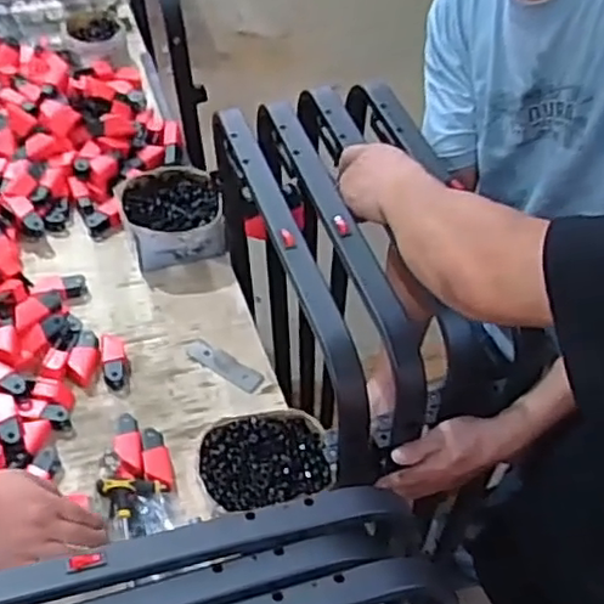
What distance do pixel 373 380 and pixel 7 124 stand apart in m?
0.828

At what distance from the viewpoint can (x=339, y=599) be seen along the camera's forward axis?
53.4 centimetres

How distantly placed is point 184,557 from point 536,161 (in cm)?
65.4

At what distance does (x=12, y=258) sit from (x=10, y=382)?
0.786 ft

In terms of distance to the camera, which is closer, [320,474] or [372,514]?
[372,514]

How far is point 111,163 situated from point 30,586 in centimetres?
88.3

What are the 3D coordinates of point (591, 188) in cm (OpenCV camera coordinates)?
(31.3, -11.8, 85.8)

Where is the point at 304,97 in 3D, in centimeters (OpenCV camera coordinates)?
(-0.1, -26.4, 101.7)

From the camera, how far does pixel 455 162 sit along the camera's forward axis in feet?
3.191

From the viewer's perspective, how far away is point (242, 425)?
894mm

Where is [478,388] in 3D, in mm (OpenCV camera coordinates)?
(193, 100, 834)

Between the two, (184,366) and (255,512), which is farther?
(184,366)

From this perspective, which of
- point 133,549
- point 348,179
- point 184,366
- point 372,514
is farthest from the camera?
point 184,366

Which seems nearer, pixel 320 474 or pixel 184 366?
pixel 320 474

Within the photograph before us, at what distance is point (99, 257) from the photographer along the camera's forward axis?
3.872ft

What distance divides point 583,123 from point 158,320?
0.621 meters

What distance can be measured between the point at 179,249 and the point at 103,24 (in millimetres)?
674

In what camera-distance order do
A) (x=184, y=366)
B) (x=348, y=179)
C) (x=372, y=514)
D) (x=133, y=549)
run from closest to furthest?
(x=133, y=549) < (x=372, y=514) < (x=348, y=179) < (x=184, y=366)

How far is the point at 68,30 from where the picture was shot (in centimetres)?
149.8

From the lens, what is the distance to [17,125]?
4.188 ft

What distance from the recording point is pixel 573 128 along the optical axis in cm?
85.7

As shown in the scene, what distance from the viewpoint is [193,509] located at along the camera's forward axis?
887mm

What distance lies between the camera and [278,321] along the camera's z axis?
1291 mm
